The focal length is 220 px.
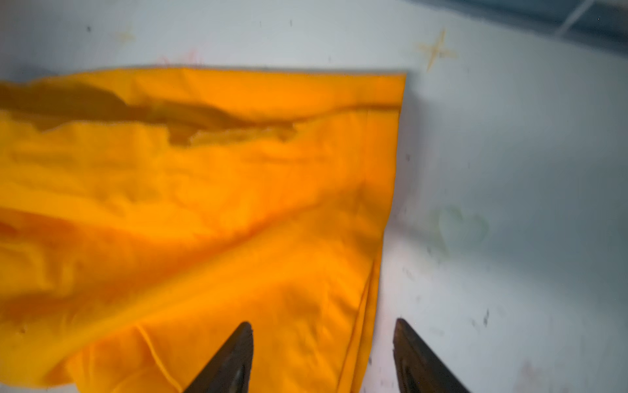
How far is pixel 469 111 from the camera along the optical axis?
172 millimetres

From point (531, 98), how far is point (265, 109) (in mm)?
208

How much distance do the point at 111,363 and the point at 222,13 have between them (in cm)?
30.1

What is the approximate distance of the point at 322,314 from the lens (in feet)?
0.515

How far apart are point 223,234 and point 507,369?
0.216 metres

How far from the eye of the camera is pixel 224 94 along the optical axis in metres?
0.201

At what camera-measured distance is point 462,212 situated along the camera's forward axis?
164 millimetres

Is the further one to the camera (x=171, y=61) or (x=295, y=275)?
(x=171, y=61)

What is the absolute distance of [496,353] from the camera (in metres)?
0.149

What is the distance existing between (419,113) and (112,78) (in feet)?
0.951

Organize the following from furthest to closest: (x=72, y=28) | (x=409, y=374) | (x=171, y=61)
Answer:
(x=72, y=28)
(x=171, y=61)
(x=409, y=374)

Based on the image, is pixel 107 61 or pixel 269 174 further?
pixel 107 61

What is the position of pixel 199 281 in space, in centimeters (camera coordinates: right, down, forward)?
(-8.1, 4.9, 15.0)

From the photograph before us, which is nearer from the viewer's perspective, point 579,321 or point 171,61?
point 579,321

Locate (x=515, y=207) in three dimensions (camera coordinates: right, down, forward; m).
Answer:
(0.141, 0.002, 0.158)

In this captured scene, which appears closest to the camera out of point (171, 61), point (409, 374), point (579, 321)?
point (409, 374)

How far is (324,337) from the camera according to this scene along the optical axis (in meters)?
0.154

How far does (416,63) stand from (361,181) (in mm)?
111

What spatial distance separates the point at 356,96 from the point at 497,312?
176 millimetres

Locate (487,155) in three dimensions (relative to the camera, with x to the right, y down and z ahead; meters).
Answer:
(0.126, -0.034, 0.166)

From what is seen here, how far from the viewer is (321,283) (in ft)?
0.523

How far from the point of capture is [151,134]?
162mm

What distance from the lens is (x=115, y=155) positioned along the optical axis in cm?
16.5
